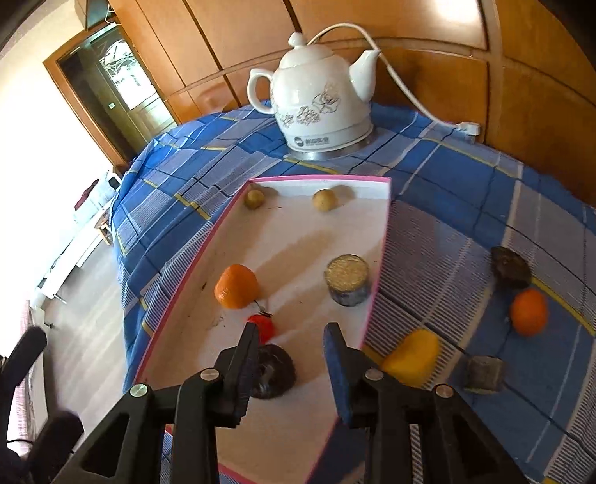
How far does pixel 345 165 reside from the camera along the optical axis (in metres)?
0.330

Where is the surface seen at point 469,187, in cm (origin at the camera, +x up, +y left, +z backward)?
(7.5, -21.6, -24.2)

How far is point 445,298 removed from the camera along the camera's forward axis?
0.176 metres

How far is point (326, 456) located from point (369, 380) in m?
0.119

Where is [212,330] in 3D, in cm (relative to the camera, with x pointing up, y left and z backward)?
(-8.8, 8.6, -21.9)

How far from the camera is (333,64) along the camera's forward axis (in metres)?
0.264

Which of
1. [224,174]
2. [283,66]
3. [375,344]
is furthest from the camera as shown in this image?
[224,174]

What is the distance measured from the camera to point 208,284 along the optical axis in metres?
0.260

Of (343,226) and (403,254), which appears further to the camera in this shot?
(343,226)

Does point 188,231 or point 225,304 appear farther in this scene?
point 188,231

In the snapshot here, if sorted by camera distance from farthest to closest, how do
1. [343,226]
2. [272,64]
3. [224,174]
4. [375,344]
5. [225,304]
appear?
[272,64]
[224,174]
[343,226]
[225,304]
[375,344]

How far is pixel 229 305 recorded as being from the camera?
20.8 centimetres

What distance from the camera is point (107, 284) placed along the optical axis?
4.377 feet

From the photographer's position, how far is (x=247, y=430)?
0.147 metres

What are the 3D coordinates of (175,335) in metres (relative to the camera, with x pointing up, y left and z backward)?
(-0.099, 0.133, -0.222)

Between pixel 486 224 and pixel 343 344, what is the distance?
0.753 feet

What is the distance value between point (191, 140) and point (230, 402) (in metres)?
0.800

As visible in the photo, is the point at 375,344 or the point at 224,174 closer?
the point at 375,344

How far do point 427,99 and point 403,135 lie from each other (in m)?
0.102

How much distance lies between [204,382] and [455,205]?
0.933 feet

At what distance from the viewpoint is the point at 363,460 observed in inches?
4.49

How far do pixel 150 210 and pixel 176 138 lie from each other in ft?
1.416

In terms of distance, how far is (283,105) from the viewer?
314 mm
